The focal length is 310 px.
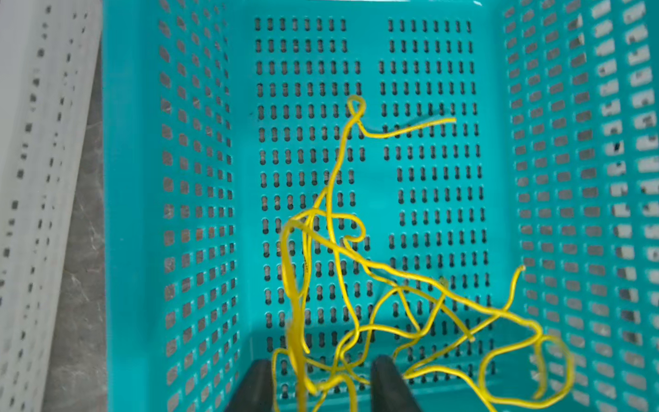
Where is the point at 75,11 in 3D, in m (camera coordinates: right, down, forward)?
(-0.137, -0.098, 0.161)

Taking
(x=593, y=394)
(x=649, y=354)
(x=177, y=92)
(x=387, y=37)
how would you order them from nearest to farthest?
(x=177, y=92)
(x=649, y=354)
(x=593, y=394)
(x=387, y=37)

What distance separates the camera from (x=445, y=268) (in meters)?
0.23

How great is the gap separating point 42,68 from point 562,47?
0.28m

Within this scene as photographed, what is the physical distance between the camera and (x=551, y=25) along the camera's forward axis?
0.650 ft

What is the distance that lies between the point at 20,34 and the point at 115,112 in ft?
0.16

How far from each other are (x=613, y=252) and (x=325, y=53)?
20.6 cm

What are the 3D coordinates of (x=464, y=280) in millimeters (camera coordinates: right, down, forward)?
(98, 50, 235)

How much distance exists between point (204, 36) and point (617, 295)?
0.861ft

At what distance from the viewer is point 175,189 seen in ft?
0.45

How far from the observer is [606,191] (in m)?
0.18

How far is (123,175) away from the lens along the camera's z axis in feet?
0.36

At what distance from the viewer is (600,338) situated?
184 millimetres

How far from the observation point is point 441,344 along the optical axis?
0.750 ft

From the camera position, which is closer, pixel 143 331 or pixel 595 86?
pixel 143 331

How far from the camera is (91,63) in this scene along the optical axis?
195 mm

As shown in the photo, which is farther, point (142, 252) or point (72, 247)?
point (72, 247)
